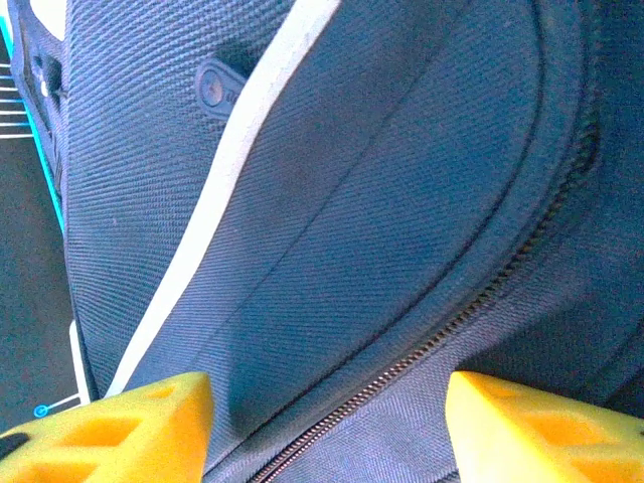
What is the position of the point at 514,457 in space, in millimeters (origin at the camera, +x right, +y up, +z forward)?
(31, -35, 62)

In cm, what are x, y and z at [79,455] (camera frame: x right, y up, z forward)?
(-3.7, -3.3, 5.9)

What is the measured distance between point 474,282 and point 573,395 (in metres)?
0.032

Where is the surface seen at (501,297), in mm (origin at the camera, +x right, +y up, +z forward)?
(36, -11, 78)

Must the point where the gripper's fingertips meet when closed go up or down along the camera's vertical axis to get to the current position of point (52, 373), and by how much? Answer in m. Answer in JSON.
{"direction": "down", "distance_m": 0.174}

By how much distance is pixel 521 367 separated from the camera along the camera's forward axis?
0.267 feet

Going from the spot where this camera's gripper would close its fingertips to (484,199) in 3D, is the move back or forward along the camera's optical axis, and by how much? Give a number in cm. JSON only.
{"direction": "back", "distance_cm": 2.2}

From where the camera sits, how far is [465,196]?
0.243 feet

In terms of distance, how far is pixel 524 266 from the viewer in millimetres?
74

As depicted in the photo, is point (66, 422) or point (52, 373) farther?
point (52, 373)

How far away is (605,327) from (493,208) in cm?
3.1

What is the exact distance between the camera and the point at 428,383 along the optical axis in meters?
0.092

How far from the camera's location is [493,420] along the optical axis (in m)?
0.070

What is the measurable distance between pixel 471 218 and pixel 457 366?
0.114 feet

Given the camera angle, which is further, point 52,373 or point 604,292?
point 52,373

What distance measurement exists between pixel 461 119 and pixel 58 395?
75.1 centimetres

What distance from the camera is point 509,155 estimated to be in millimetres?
69

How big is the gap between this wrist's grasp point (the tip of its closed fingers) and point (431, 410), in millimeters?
26

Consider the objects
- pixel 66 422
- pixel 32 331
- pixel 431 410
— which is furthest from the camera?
pixel 32 331

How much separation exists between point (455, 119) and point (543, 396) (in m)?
0.056

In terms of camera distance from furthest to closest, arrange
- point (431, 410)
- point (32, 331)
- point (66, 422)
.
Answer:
point (32, 331) → point (431, 410) → point (66, 422)

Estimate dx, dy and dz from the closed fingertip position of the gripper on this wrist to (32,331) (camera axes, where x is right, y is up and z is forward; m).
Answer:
(-0.448, -0.104, 0.504)

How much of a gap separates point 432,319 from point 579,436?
31mm

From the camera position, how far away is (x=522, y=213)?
0.069m

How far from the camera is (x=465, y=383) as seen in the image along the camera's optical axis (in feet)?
0.268

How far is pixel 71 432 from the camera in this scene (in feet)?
0.219

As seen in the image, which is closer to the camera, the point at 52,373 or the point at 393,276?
the point at 393,276
